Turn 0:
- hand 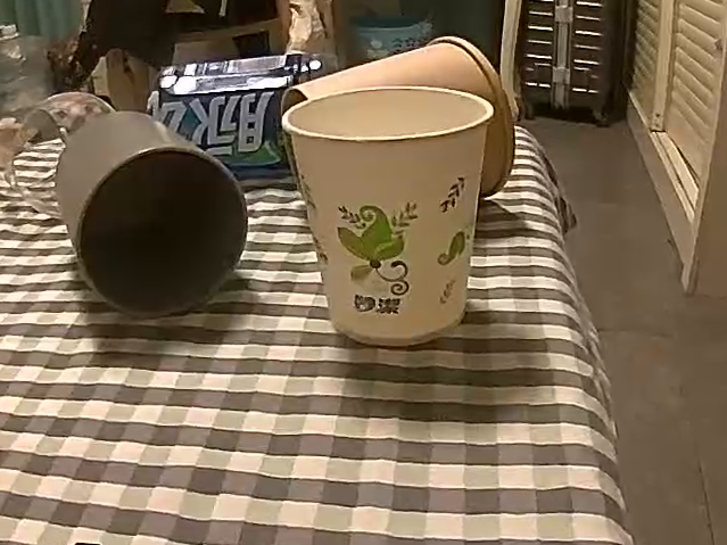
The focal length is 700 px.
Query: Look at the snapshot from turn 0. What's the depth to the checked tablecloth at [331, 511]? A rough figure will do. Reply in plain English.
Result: I'd estimate 0.19 meters.
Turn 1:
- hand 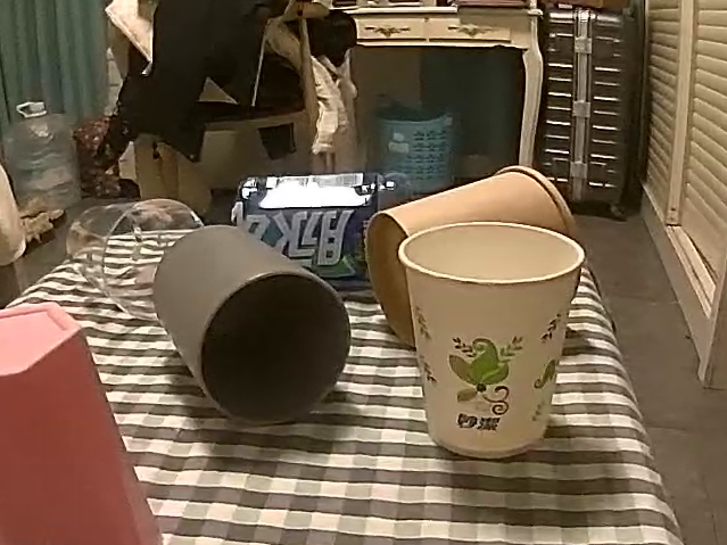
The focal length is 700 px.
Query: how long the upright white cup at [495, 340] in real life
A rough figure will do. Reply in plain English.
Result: My estimate is 0.10 meters.
